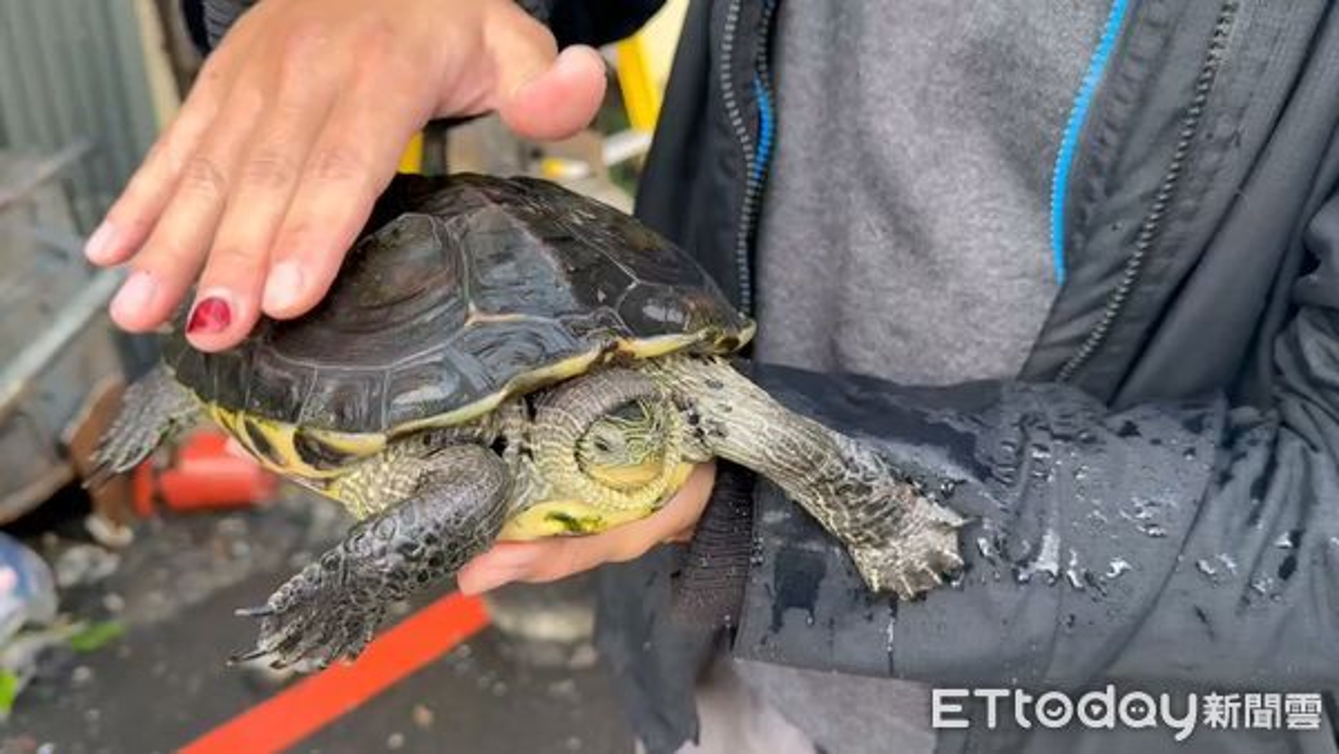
Measure longest side of the turtle. Use mm. Just the number.

254

